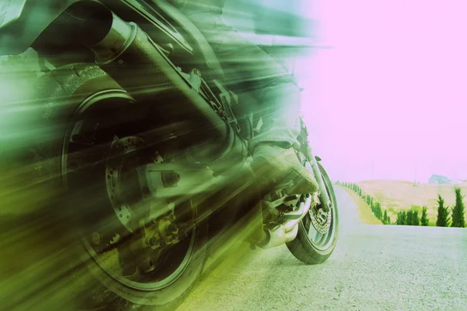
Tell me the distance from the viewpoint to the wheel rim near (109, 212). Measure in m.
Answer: 1.22
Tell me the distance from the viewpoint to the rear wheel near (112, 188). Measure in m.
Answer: 1.24
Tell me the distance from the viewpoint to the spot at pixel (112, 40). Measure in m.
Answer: 0.95
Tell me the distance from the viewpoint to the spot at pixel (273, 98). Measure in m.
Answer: 1.58
